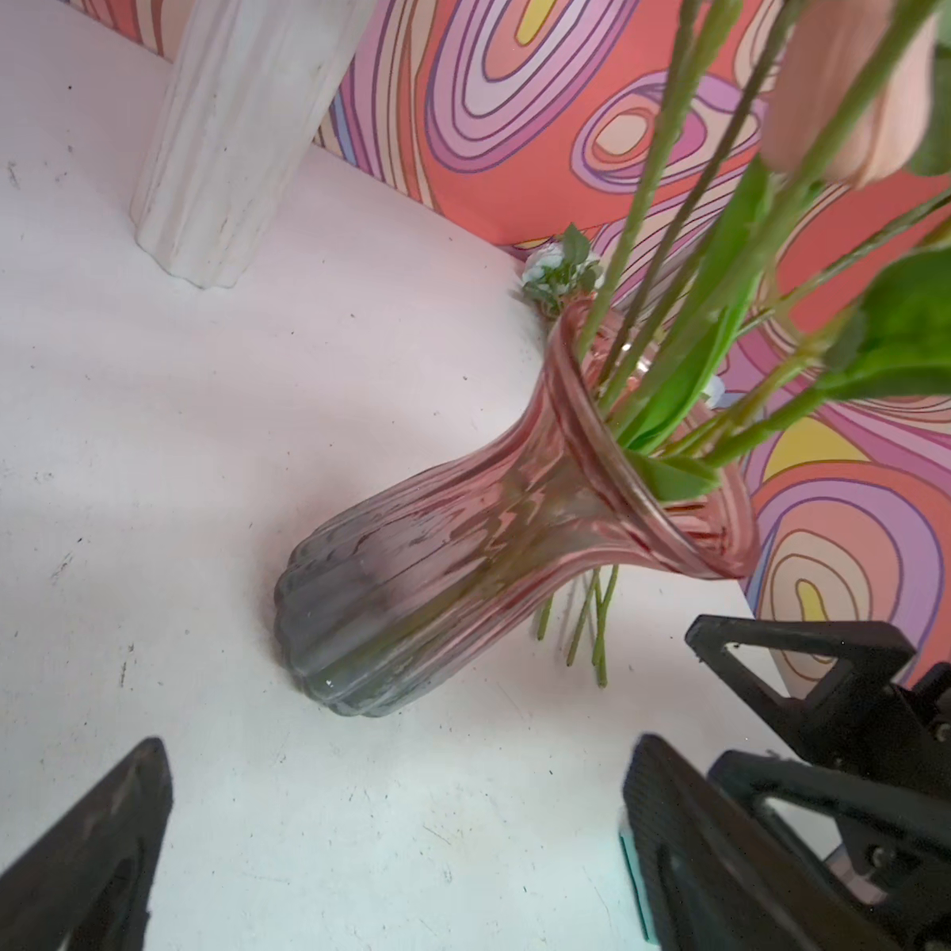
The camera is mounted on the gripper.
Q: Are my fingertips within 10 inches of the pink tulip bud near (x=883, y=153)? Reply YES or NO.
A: YES
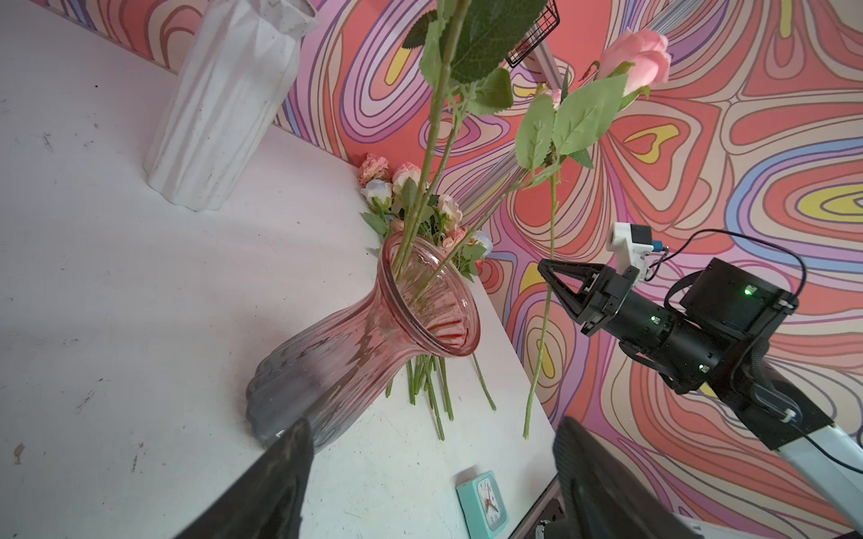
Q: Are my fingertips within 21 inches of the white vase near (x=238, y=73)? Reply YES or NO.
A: YES
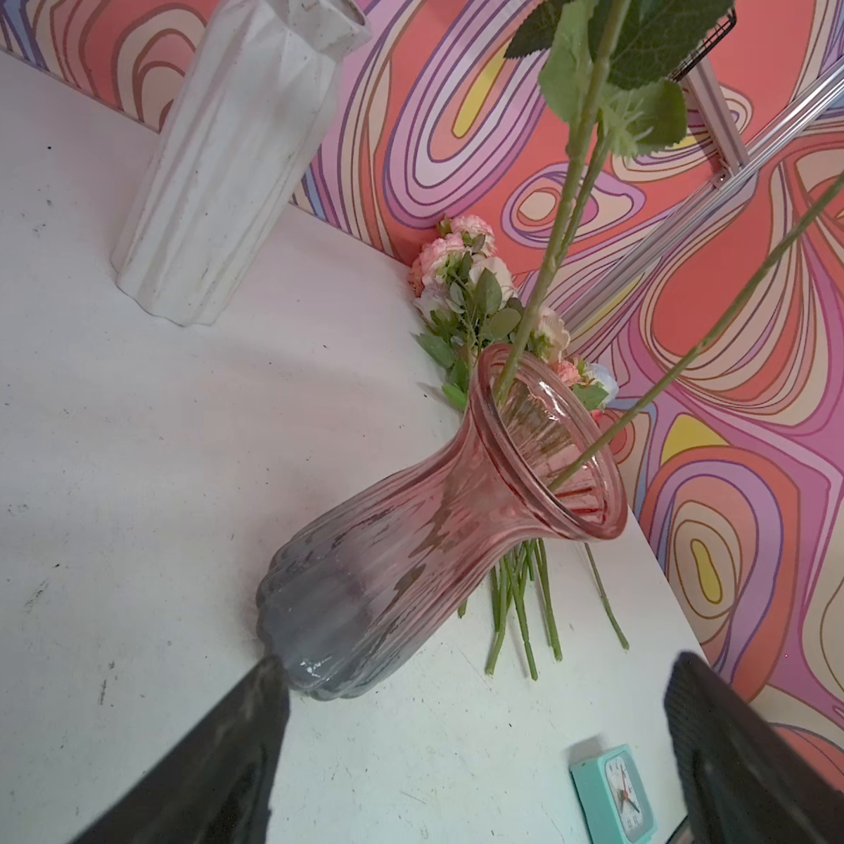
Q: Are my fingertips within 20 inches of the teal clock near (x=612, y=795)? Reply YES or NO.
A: YES
